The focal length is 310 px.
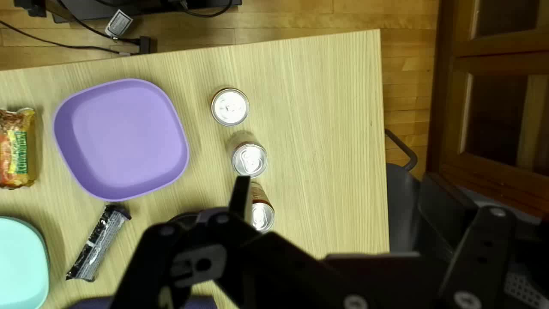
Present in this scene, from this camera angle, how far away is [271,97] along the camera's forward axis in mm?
563

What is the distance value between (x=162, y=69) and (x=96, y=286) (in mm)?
407

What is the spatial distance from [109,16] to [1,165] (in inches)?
29.77

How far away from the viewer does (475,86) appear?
1.201m

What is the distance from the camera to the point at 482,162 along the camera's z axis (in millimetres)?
1191

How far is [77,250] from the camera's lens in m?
0.546

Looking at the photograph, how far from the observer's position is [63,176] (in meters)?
0.515

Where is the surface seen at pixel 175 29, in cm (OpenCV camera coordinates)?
(-37.6, -44.7, 115.7)

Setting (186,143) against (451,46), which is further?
(451,46)

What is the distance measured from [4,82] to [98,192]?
0.210 meters

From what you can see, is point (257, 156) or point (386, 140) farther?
point (386, 140)

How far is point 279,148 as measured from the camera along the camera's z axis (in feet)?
1.930

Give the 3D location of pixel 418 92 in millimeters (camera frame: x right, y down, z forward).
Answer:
(646, -266, 1436)

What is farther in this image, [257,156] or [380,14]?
[380,14]

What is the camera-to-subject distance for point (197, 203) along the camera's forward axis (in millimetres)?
576

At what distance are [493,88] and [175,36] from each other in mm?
1174

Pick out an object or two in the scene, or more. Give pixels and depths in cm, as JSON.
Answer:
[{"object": "red can", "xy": [262, 216], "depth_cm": 49.7}, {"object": "purple plate", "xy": [122, 137], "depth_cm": 51.9}, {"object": "table", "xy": [326, 141], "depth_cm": 60.6}]

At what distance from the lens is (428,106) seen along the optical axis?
4.797 feet
